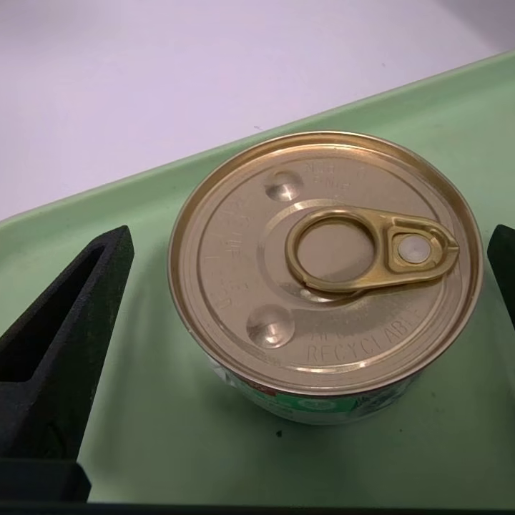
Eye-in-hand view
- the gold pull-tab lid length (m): 0.04
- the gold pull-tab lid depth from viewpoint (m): 0.10
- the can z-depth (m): 0.10
